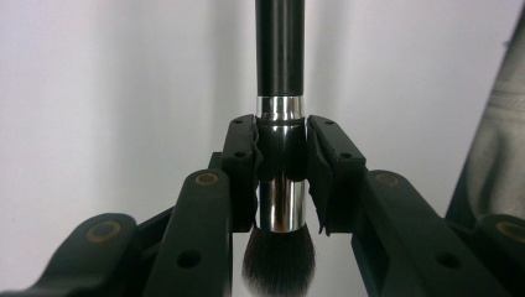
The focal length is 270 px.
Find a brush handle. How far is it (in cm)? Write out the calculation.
Pixel: (279, 12)
Opposite edges: (256, 48), (302, 48)
Size in pixels = 302 - 256 = 46 px
True size ≈ 1.4 cm
Depth = focal length × true size / size in pixels = 270 × 1.4 / 46 = 8.2 cm
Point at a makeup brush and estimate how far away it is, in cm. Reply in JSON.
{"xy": [279, 255], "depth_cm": 9.2}
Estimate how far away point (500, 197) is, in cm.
23.0
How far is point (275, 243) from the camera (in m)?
0.093
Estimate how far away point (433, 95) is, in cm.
16.9
